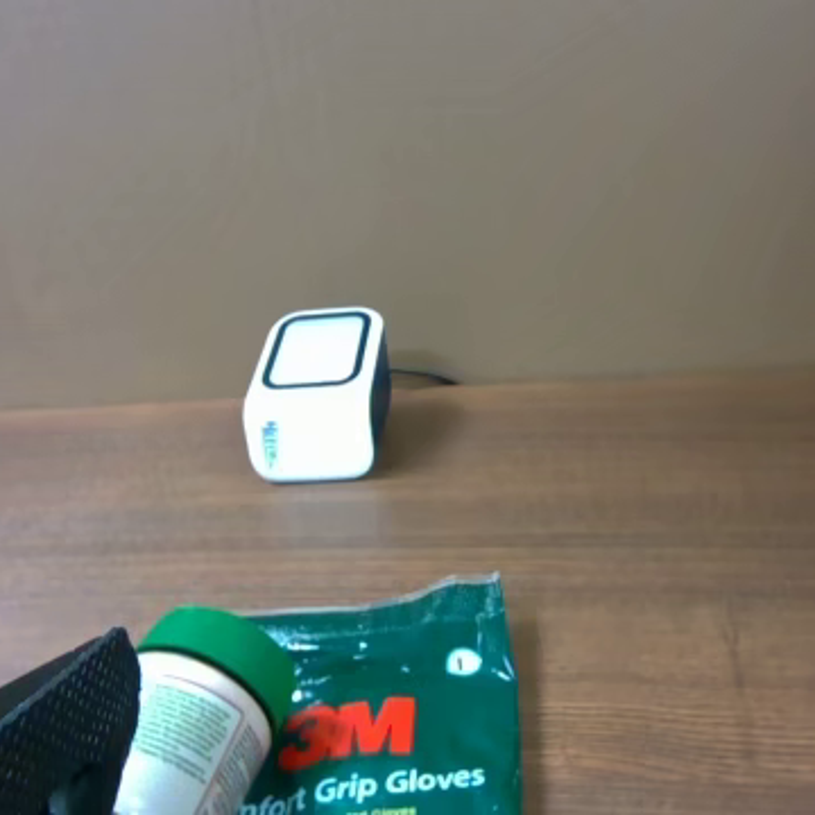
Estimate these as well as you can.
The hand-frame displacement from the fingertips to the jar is 0.100 meters to the left, 0.134 meters down and 0.123 meters forward.
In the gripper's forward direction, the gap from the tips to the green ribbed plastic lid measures 0.146 meters.
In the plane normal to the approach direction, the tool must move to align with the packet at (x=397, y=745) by 0.039 meters to the left and 0.172 meters down.
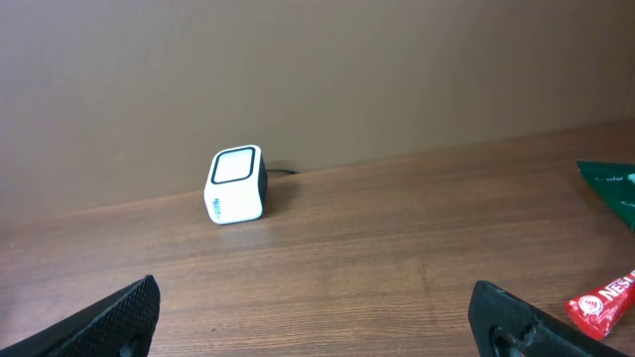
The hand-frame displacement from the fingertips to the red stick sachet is 0.227 meters to the right, 0.132 meters down and 0.120 meters forward.
